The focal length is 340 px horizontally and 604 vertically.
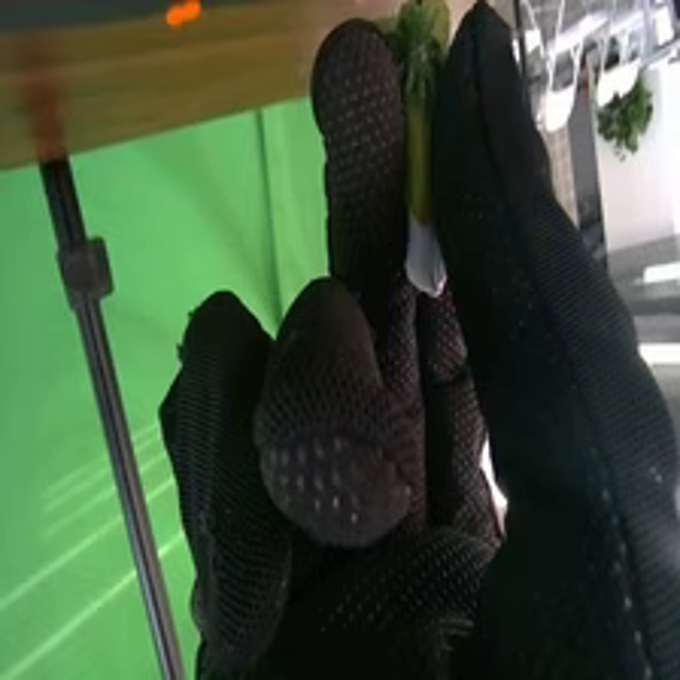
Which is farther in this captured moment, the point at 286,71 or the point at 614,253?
the point at 614,253

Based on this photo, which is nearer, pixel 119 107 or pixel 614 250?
pixel 119 107

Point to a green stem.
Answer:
(420,165)

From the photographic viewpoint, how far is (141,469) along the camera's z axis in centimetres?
107.1

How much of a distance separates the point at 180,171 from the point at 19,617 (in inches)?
33.02

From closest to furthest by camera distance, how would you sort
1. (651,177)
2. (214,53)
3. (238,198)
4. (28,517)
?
(214,53), (28,517), (238,198), (651,177)

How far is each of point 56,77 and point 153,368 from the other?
38.08 inches

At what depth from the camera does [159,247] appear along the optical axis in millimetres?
1101

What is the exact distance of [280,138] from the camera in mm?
1413

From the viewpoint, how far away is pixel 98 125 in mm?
296

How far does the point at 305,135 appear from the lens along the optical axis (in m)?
1.480

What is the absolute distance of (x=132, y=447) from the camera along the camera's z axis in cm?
33.6

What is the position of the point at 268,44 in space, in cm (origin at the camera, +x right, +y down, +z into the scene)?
(-6.8, -15.0, 31.1)

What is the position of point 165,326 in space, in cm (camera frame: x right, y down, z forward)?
(-57.7, -2.1, 110.9)

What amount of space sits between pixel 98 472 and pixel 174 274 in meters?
0.401

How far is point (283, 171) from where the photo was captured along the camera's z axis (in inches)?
55.36

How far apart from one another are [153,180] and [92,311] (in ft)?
2.979

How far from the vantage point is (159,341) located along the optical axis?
1.097 meters
